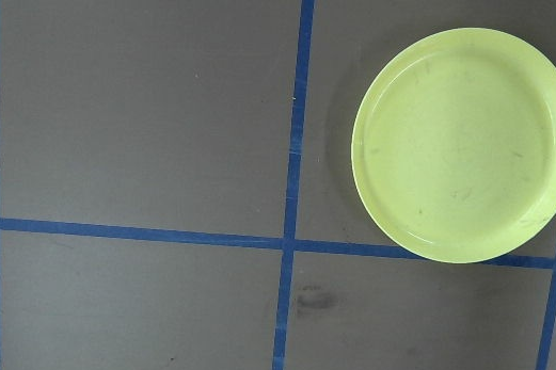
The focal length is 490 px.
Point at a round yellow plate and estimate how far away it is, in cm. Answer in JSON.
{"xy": [467, 129], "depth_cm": 40.4}
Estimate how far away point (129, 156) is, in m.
0.40
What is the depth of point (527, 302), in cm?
43.6
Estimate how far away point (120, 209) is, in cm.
40.6
